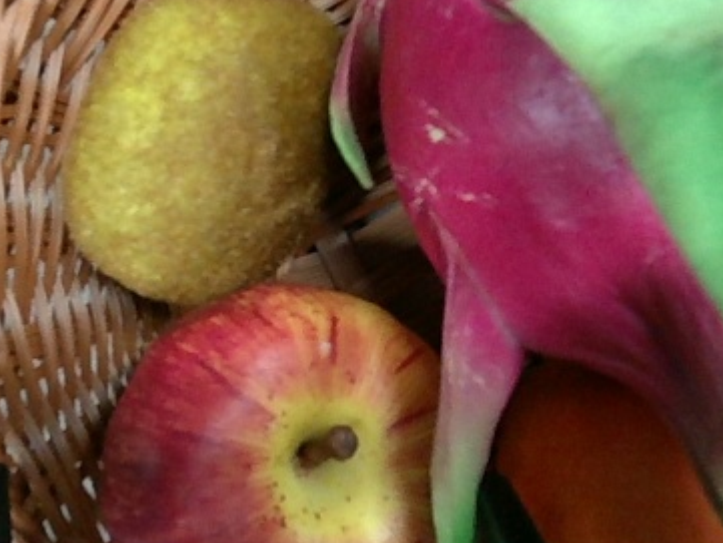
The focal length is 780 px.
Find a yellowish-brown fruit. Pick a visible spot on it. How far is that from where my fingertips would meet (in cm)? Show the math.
Where the fingertips would meet: pixel (237, 516), depth: about 16.4 cm
Yellowish-brown fruit: pixel (197, 153), depth: about 14.7 cm
Forward = object depth - fingertip depth = 14.7 - 16.4 = -1.7 cm
Right of the fingertips: about -0.7 cm
Down from the fingertips: about -7.5 cm
Straight-line distance = sqrt(forward^2 + right^2 + down^2) = sqrt((-1.7)^2 + (-0.7)^2 + (-7.5)^2) = 7.7 cm
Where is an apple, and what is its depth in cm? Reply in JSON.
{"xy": [265, 495], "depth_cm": 13.3}
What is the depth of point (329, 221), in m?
0.191
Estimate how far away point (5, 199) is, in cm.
15.7
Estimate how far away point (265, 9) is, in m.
0.150
